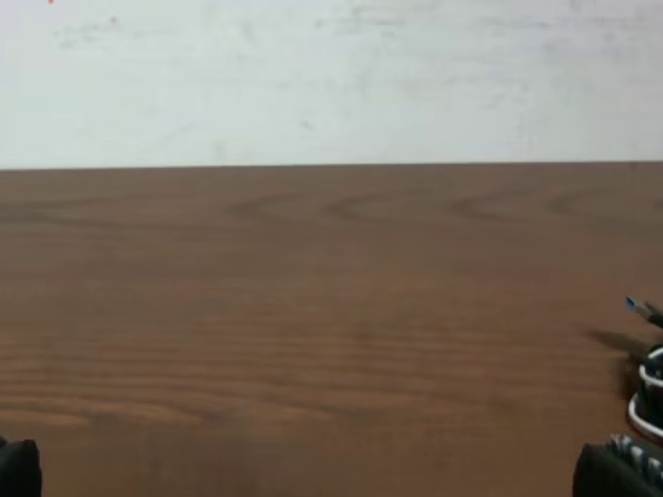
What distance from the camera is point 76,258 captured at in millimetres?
452

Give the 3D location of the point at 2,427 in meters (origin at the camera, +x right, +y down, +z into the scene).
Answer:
(-0.177, 0.096, 0.305)

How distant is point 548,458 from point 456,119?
0.39 m

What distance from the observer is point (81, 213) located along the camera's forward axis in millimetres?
518

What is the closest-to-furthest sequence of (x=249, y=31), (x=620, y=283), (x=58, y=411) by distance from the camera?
(x=58, y=411)
(x=620, y=283)
(x=249, y=31)

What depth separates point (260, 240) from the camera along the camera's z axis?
19.05 inches

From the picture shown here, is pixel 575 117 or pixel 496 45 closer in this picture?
pixel 496 45

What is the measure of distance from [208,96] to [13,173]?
218 mm

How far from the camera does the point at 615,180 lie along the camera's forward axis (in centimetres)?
60.0

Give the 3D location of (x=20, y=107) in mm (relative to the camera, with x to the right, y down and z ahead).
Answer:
(-306, -139, 567)

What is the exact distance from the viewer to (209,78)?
1.864 ft

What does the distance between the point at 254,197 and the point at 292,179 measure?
55 mm

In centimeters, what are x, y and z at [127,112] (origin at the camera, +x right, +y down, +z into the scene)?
(-20.4, -13.5, 57.8)

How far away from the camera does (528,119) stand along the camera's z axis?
0.61 meters

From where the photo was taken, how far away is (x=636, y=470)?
0.09 m

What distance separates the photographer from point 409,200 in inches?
21.79

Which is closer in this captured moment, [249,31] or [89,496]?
[89,496]

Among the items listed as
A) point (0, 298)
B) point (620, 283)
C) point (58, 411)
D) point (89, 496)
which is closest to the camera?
point (89, 496)

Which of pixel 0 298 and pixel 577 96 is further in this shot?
pixel 577 96

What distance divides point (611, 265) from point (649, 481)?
16.42 inches

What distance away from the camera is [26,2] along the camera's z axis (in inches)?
20.53

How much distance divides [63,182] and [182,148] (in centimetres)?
12.1

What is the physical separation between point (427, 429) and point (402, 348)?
0.07 m
